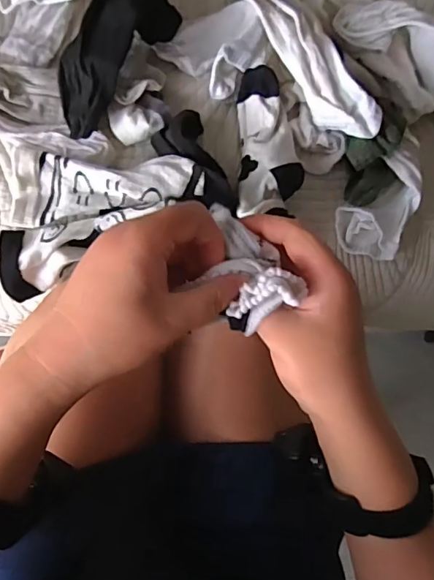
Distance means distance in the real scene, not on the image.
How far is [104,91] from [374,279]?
1.105 ft

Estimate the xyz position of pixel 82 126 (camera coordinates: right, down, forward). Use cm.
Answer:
(-12.5, -14.9, 44.1)

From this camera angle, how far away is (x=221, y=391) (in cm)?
42.3

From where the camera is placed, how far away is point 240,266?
1.000 ft

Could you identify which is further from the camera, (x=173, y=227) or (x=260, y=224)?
(x=260, y=224)

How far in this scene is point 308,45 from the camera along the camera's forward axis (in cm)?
45.7

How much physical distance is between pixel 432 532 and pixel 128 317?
244 mm

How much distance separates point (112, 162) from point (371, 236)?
0.915ft

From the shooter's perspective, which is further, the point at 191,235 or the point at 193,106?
the point at 193,106

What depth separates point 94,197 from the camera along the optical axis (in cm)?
44.5

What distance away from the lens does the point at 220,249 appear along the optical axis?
30.6 cm

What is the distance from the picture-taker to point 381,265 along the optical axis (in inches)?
20.54

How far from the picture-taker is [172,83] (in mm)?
488

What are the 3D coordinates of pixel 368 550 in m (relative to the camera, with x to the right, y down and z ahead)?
(0.107, 0.184, 0.312)

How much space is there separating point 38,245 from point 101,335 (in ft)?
0.69

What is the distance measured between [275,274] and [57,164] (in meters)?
0.27

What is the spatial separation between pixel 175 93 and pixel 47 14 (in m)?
0.14

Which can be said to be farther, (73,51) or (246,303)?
(73,51)

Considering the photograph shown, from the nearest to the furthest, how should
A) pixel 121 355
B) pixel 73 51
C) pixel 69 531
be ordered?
pixel 121 355 < pixel 69 531 < pixel 73 51

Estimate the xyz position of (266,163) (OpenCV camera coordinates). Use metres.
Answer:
(0.047, -0.120, 0.463)

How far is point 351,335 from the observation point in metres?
0.29

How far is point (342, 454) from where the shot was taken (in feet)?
0.97

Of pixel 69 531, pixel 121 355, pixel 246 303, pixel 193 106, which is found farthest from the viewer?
pixel 193 106
